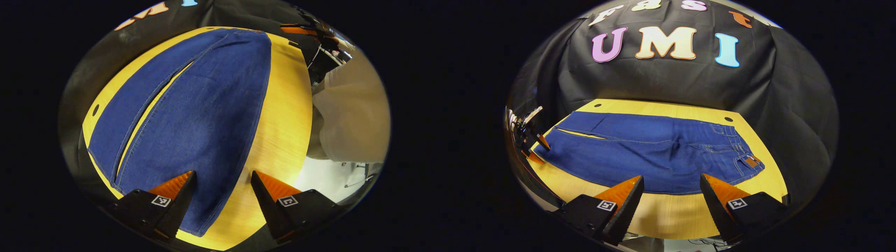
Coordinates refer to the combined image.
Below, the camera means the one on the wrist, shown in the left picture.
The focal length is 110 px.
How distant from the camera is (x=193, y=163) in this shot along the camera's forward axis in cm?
15.3

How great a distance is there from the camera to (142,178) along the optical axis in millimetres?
138

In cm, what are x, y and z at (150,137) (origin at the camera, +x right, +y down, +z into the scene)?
(-12.9, 1.8, 16.5)

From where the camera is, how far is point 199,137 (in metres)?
0.167

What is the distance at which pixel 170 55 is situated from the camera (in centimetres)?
25.7

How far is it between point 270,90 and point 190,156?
0.653ft

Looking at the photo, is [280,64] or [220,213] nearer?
[220,213]

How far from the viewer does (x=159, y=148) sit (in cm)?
15.9

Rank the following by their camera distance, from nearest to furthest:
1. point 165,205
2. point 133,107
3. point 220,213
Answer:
point 165,205
point 220,213
point 133,107

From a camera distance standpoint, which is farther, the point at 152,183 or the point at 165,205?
the point at 152,183

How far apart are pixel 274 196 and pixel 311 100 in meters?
0.245

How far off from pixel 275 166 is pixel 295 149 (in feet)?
0.167

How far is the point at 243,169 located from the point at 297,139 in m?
0.111

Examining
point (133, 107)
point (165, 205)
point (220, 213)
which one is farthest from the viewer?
point (133, 107)

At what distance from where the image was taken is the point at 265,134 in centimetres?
17.0

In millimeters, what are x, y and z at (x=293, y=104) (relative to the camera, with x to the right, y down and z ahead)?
(141, -54, 191)

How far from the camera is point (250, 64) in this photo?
226 mm

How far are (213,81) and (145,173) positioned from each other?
9.23 inches

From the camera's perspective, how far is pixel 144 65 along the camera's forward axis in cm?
24.7

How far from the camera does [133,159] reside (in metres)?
0.149

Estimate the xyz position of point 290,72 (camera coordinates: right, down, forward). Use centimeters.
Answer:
(18.0, -16.9, 22.6)

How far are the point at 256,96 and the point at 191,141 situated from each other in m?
0.143

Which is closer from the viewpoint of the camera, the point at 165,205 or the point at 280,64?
the point at 165,205
